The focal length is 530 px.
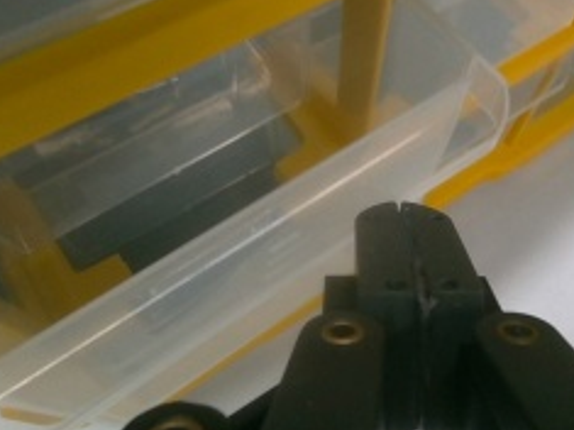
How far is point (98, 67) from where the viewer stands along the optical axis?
0.10 m

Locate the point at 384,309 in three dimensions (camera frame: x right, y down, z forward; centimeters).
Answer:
(1.5, 1.4, 7.9)

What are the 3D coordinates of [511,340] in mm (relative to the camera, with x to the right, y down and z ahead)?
(31, 17, 69)

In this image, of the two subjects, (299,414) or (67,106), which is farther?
(67,106)

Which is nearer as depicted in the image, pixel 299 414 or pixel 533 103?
pixel 299 414

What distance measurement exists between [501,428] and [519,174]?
28.8 centimetres

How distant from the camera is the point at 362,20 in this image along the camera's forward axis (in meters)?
0.14

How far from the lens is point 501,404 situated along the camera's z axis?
63 mm

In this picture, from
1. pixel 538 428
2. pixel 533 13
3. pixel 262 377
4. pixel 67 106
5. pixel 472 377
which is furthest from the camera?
pixel 262 377

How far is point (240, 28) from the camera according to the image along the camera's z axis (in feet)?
0.35

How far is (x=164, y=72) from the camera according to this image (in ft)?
0.34

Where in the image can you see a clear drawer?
(196, 289)

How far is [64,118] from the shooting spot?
0.328 feet

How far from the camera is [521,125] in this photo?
0.29 m

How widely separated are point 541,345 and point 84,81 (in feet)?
0.28

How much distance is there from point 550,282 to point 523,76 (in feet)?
0.44

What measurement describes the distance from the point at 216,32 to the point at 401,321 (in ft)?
0.21

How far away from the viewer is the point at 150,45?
98mm
